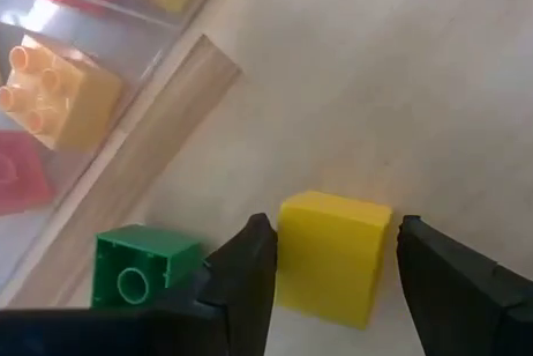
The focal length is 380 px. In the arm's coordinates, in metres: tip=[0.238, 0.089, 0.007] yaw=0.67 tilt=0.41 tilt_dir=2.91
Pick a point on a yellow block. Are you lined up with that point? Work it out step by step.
Yellow block: pixel (329, 258)
Spot straight below the gripper: (338, 231)
Offset right in the picture ~ -0.003 m
Offset up in the picture ~ -0.007 m
Picture right, in the arm's axes = (cos(yaw), sin(yaw)) = (cos(0.67), sin(0.67)) = (0.784, 0.621)
Picture up, in the arm's axes = (-sin(yaw), cos(yaw)) = (-0.621, 0.784)
Move = offset right * picture right + offset up * picture up = -0.003 * (0.784, 0.621) + (-0.007) * (-0.621, 0.784) = (0.002, -0.007) m
Target = tip + move = (0.238, 0.089) + (0.002, -0.007) = (0.240, 0.082) m
Length of the move = sqrt(0.002**2 + (-0.007)**2) = 0.007 m
Lined up (within 0.02 m)? 0.007 < 0.02, so yes
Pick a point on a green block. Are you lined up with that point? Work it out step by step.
Green block: pixel (139, 269)
Spot straight below the gripper: (338, 231)
Offset right in the picture ~ -0.071 m
Offset up in the picture ~ -0.017 m
Picture right, in the arm's axes = (cos(yaw), sin(yaw)) = (cos(0.67), sin(0.67)) = (0.784, 0.621)
Picture up, in the arm's axes = (-sin(yaw), cos(yaw)) = (-0.621, 0.784)
Move = offset right * picture right + offset up * picture up = -0.071 * (0.784, 0.621) + (-0.017) * (-0.621, 0.784) = (-0.045, -0.057) m
Target = tip + move = (0.238, 0.089) + (-0.045, -0.057) = (0.193, 0.032) m
Length of the move = sqrt((-0.045)**2 + (-0.057)**2) = 0.073 m
Lined up (within 0.02 m)? 0.073 >= 0.02, so no
